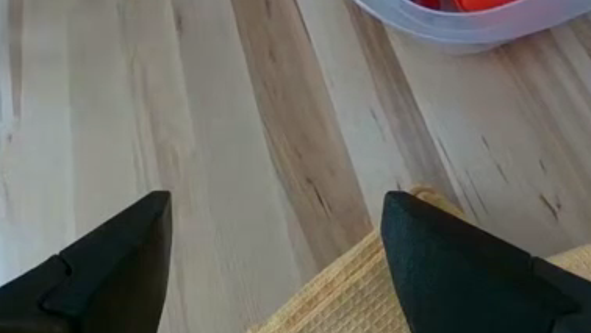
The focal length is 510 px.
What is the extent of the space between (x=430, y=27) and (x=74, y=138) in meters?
0.247

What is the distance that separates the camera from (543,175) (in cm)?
26.5

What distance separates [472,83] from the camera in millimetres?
290

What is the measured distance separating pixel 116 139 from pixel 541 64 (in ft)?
0.862

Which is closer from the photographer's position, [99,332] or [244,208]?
[99,332]

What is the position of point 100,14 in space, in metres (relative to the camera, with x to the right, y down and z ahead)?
(-0.155, -0.121, 0.382)

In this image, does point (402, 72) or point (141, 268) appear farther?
point (402, 72)

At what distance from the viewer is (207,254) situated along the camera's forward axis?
293 millimetres

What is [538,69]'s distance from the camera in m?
0.284

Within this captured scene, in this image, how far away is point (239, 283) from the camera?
28.2 cm

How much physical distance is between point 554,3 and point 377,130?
0.107 meters

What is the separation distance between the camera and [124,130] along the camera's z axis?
0.337m

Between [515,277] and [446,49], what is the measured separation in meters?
0.250

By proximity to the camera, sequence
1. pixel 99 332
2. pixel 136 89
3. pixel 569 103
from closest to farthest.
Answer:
pixel 99 332, pixel 569 103, pixel 136 89

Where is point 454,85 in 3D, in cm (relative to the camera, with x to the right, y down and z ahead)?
(8.8, -4.6, 29.2)

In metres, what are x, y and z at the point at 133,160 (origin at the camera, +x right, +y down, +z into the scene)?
(-0.108, -0.004, 0.327)

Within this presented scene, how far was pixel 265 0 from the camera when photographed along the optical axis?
0.347 m

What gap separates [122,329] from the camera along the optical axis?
7.3cm

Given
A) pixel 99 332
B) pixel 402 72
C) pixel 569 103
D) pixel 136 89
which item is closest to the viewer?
pixel 99 332

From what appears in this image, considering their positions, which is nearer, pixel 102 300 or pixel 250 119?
pixel 102 300

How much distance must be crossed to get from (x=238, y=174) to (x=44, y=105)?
17.3 centimetres

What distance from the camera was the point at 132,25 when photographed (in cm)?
37.0

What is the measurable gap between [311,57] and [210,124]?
7.8 centimetres
